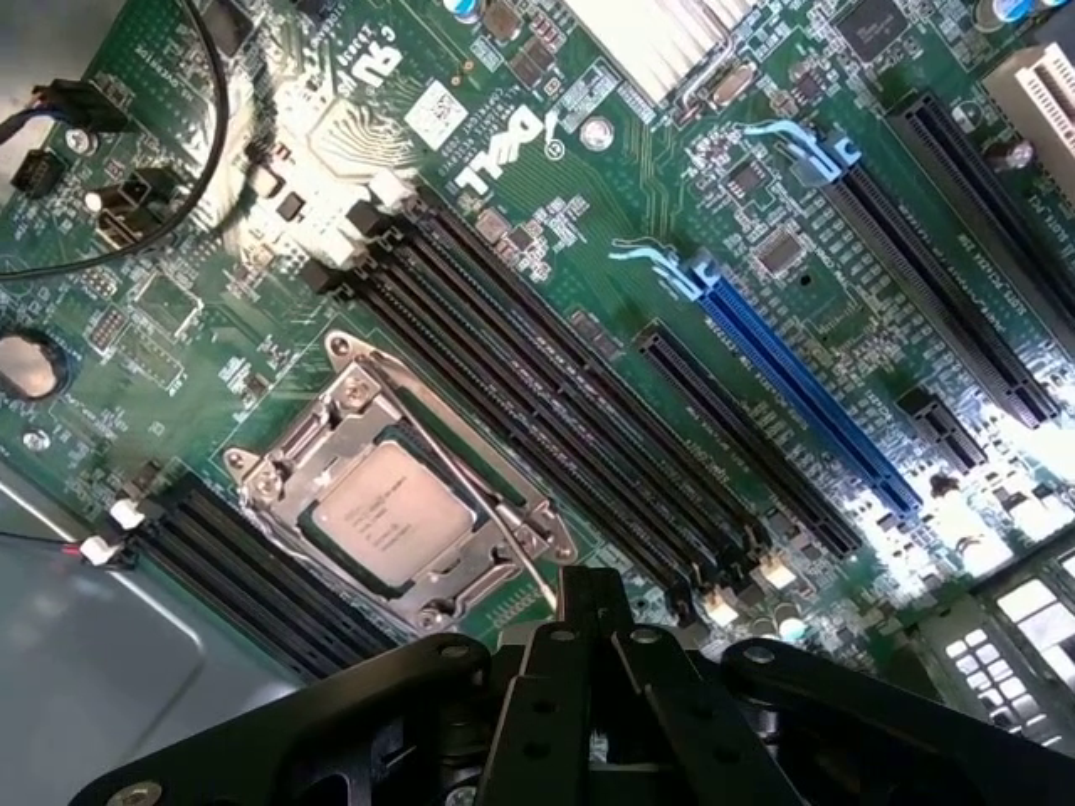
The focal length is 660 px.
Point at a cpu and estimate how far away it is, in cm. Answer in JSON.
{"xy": [382, 512], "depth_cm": 20.5}
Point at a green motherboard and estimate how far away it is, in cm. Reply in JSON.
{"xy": [555, 251], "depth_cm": 17.8}
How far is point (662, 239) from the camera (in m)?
0.17
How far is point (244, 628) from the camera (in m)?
0.23
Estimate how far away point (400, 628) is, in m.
0.23
